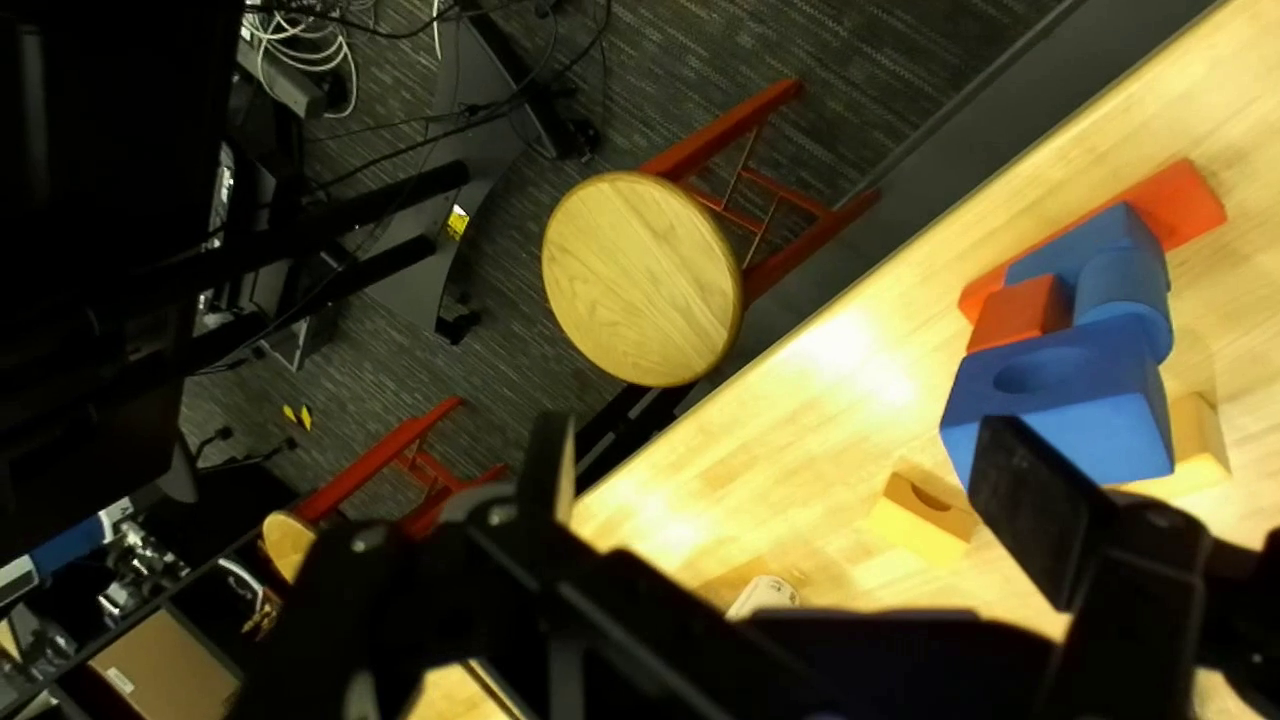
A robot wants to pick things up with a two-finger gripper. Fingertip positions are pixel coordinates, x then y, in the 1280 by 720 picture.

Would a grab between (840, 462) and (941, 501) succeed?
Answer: No

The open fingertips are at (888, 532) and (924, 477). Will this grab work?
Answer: Yes

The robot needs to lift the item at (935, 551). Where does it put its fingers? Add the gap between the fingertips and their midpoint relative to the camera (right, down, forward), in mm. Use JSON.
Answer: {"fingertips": [[872, 492], [977, 532]], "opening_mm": 90, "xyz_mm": [248, 133, 643]}

